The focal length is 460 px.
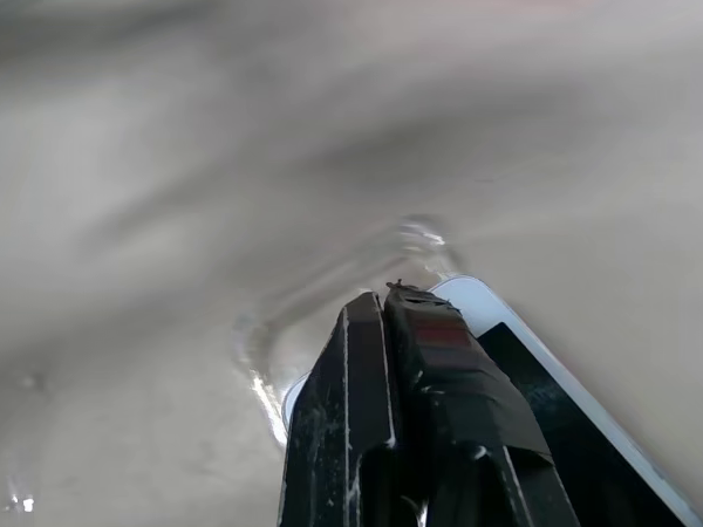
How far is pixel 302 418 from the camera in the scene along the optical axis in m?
0.064

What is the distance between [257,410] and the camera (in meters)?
0.115

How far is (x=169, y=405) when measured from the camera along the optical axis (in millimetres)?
116

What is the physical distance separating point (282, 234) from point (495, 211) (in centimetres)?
6.1

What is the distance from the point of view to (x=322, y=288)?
12.9 cm

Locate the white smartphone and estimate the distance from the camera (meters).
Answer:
(475,308), 0.116 meters

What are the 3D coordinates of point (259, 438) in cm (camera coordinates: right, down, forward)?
(-2.2, 4.3, 11.1)

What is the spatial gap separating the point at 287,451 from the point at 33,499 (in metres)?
0.090

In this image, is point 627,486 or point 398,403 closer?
point 398,403

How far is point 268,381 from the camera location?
118mm

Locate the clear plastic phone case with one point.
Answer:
[321, 295]

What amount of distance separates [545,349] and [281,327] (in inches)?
2.61

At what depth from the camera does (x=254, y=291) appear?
12.9 cm

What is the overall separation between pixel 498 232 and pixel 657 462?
0.064 m

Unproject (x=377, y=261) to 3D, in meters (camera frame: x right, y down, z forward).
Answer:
(0.007, 0.000, 0.130)

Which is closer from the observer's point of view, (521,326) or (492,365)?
(492,365)

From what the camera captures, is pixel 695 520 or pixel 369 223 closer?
pixel 695 520

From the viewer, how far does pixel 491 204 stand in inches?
5.24

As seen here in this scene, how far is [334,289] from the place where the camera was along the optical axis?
0.128 metres
